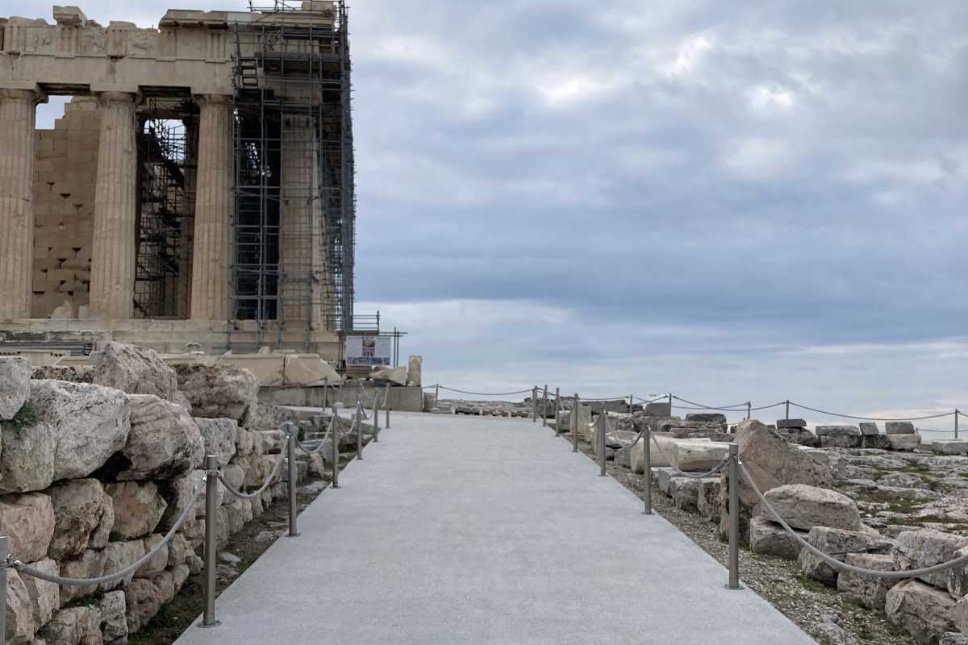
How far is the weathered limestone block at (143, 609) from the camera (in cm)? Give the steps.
Endpoints: (138, 578), (137, 631)
Real size ≈ 36.8 cm
Size in the image = √((138 - 137)² + (631 - 578)²) = 53 px
Focal length ≈ 880 px
Depth = focal length · real size / size in the image = 880 · 36.8 / 53 = 611.0 cm
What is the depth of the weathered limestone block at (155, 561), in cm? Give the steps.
Endpoints: (159, 534), (148, 578)
Real size ≈ 32.8 cm
Size in the image = √((159 - 148)² + (578 - 534)²) = 45 px
Depth = focal length · real size / size in the image = 880 · 32.8 / 45 = 641.4 cm
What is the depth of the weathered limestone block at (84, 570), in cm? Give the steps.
Endpoints: (103, 551), (61, 606)
Real size ≈ 42.3 cm
Size in the image = √((103 - 61)² + (606 - 551)²) = 69 px
Depth = focal length · real size / size in the image = 880 · 42.3 / 69 = 539.5 cm
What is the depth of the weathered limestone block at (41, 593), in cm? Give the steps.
Endpoints: (32, 562), (48, 622)
Real size ≈ 34.0 cm
Size in the image = √((48 - 32)² + (622 - 562)²) = 62 px
Depth = focal length · real size / size in the image = 880 · 34.0 / 62 = 482.6 cm
